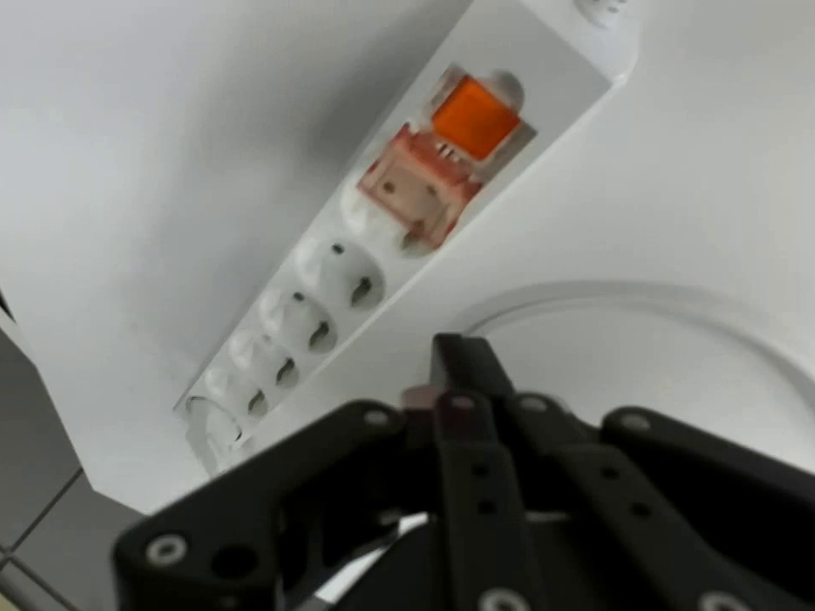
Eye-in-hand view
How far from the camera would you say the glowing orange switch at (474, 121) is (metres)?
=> 0.190 metres.
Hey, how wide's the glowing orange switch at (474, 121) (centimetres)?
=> 2.1 centimetres.
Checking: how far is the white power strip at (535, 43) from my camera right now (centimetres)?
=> 16.7 centimetres.
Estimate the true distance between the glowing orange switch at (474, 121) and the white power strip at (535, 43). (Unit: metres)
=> 0.030 metres.
